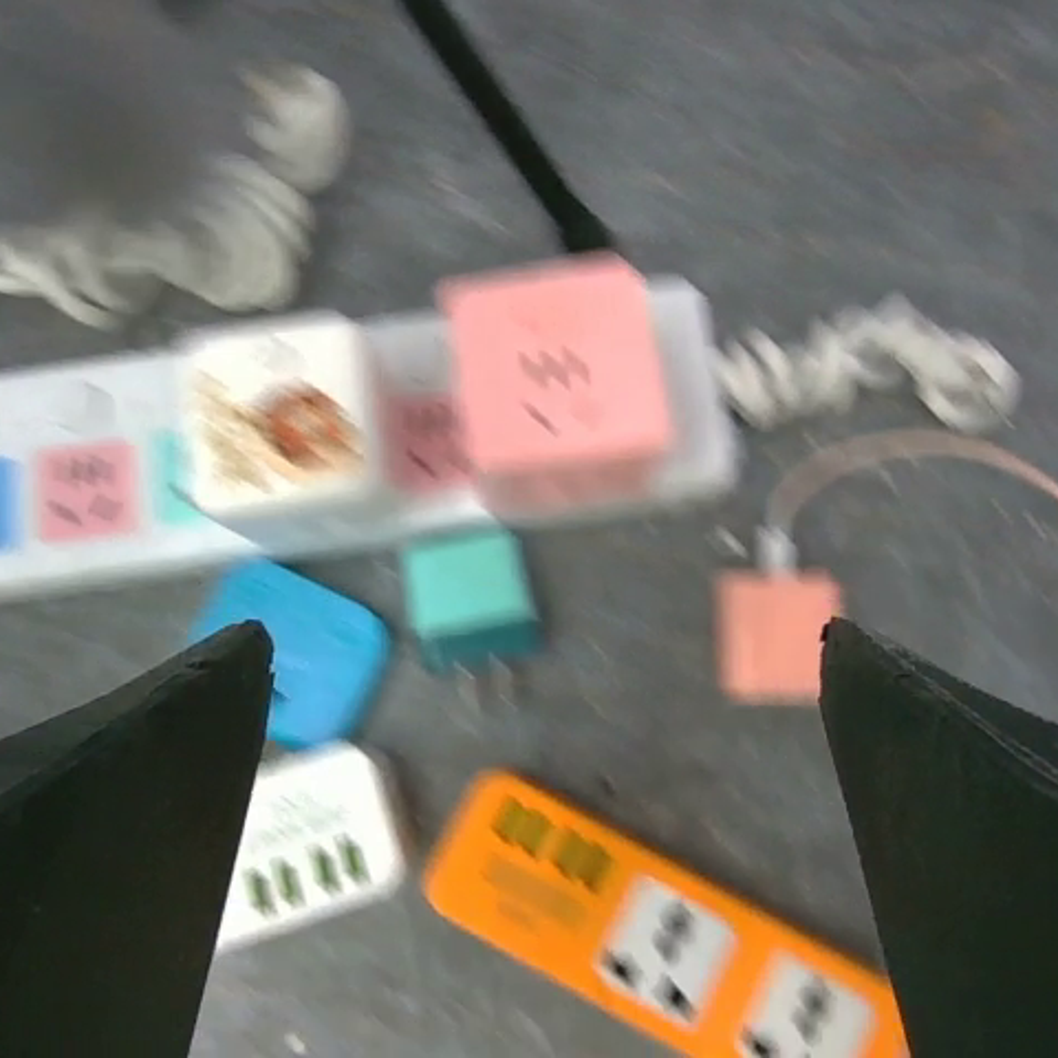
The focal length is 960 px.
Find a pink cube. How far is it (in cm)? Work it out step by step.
Position in the image: (560, 384)
Opposite edges: (456, 403), (663, 368)
Size in pixels = sqrt((663 - 456)^2 + (403 - 368)^2) = 210 px
Real size ≈ 6.1 cm
Distance = focal length * real size / size in pixels = 960 * 6.1 / 210 = 27.9 cm
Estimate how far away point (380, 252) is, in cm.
38.4
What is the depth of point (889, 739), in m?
0.121
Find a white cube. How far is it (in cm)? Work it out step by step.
Position in the image: (281, 391)
Opposite edges: (187, 437), (379, 413)
Size in pixels = sqrt((379 - 187)^2 + (437 - 413)^2) = 193 px
Real size ≈ 5.6 cm
Distance = focal length * real size / size in pixels = 960 * 5.6 / 193 = 27.9 cm
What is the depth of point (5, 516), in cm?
33.0
